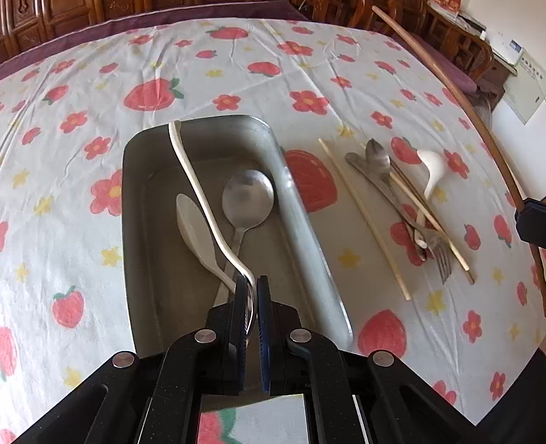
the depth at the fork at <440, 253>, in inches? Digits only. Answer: 8.9
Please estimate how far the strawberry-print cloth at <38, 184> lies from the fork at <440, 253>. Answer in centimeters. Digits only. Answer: 43.8
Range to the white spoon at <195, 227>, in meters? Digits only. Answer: 0.195
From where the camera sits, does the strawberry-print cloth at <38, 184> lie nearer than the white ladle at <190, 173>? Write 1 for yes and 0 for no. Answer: 0
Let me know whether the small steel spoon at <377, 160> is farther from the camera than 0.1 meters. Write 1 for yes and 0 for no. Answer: 1
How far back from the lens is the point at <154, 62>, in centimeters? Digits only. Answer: 33.8
